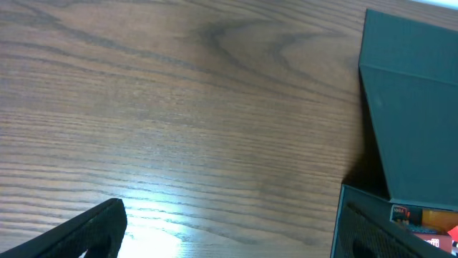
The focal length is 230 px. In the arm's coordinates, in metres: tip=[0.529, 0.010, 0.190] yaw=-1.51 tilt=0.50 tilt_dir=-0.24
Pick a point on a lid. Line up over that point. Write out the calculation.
Lid: at (409, 49)
Where the gripper would land: (204, 159)
Error right in the image: about 0.288 m
Error up in the image: about 0.156 m
Image right, in the arm's axes = (cos(yaw), sin(yaw)) = (cos(-1.51), sin(-1.51)) = (0.061, -0.998)
Image up, in the arm's axes = (-sin(yaw), cos(yaw)) = (0.998, 0.061)
Move = error right * image right + error up * image up = 0.288 * (0.061, -0.998) + 0.156 * (0.998, 0.061) = (0.173, -0.278) m
Target = tip + move = (0.529, 0.010) + (0.173, -0.278) = (0.702, -0.268) m
Length of the move = sqrt(0.173^2 + (-0.278)^2) = 0.327 m
Lined up before moving (within 0.02 m)? 0.327 >= 0.02, so no
